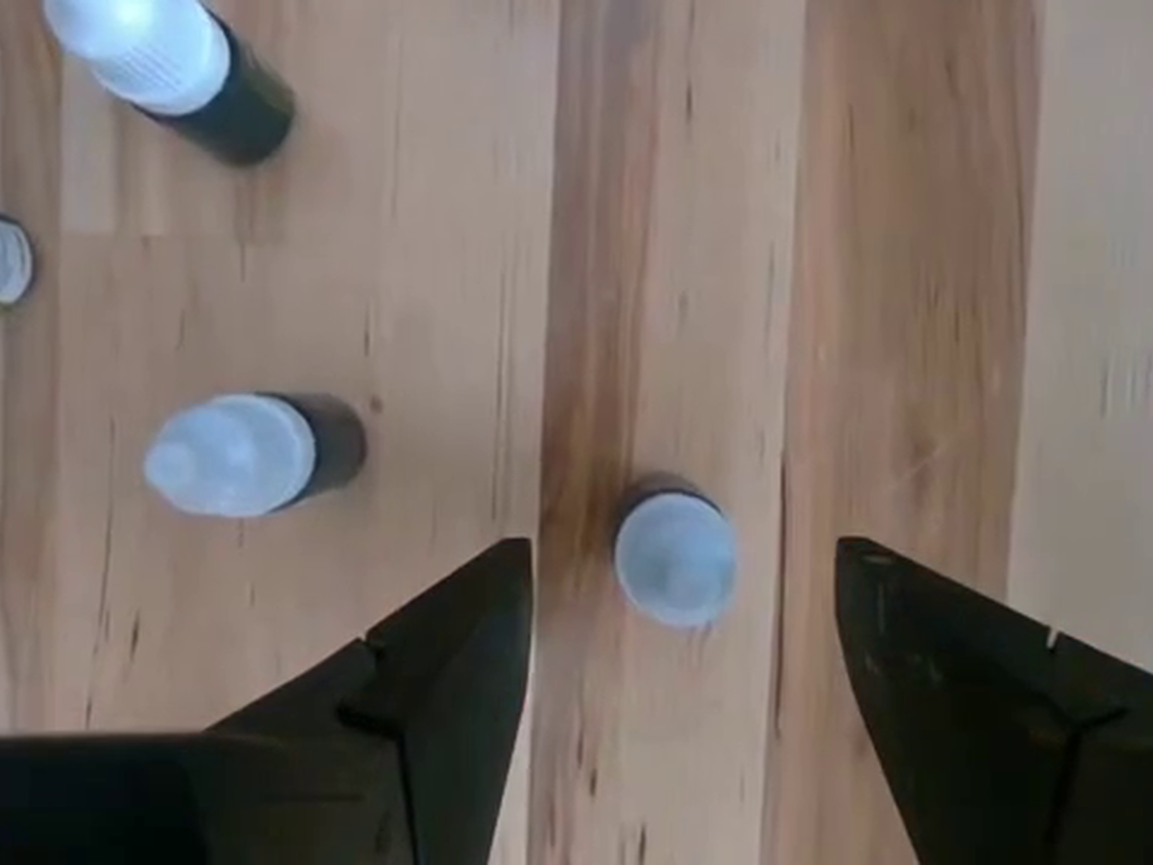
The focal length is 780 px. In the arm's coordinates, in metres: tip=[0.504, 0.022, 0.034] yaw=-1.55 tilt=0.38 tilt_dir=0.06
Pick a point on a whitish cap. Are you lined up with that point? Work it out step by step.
Whitish cap: pixel (676, 558)
Going straight down, the gripper lands at: (689, 568)
Error right in the picture ≈ -0.002 m
Error up in the picture ≈ 0.002 m
Picture right, in the arm's axes = (cos(yaw), sin(yaw)) = (cos(-1.55), sin(-1.55)) = (0.021, -1.000)
Picture up, in the arm's axes = (-sin(yaw), cos(yaw)) = (1.000, 0.021)
Move = error right × picture right + error up × picture up = -0.002 × (0.021, -1.000) + 0.002 × (1.000, 0.021) = (0.002, 0.002) m
Goal = tip + move = (0.504, 0.022) + (0.002, 0.002) = (0.506, 0.024) m
Distance to move = √(0.002² + 0.002²) = 0.003 m
Lined up (within 0.02 m)? 0.003 < 0.02, so yes
